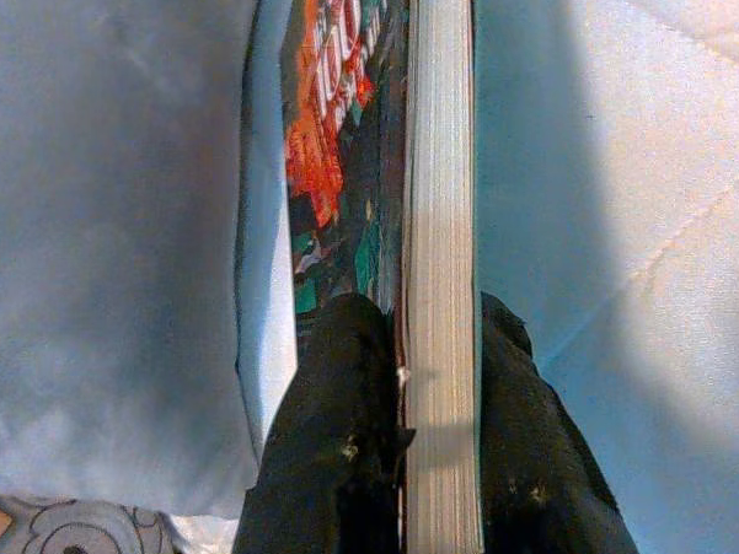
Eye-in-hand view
Can you tell me whether the spot at (646, 360) or the spot at (402, 474) is closer to the camera?

The spot at (402, 474).

Depth of the spot at (673, 10) from the viewer?

116 millimeters.

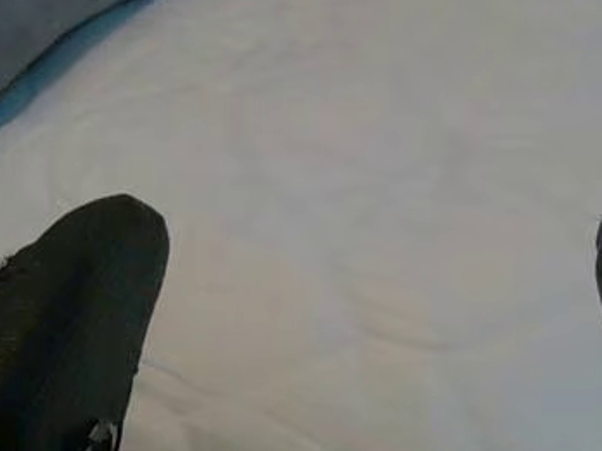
Can you tell me whether the spot at (170, 50) or the spot at (249, 140) is closer to the camera?

The spot at (249, 140).

Depth of the spot at (303, 99) from the viewer?

439 millimeters.

